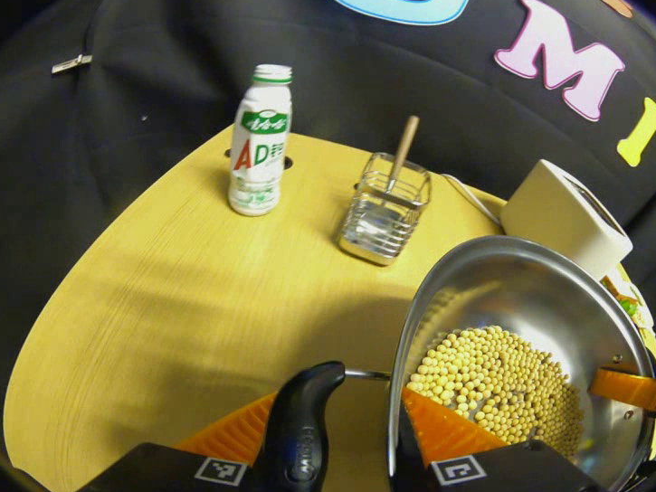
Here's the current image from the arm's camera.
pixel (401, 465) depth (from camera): 2.5 in
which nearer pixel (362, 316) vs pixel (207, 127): pixel (362, 316)
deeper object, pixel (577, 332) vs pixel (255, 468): pixel (577, 332)
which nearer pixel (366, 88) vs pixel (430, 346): pixel (430, 346)
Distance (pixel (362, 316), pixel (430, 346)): 3.7 in
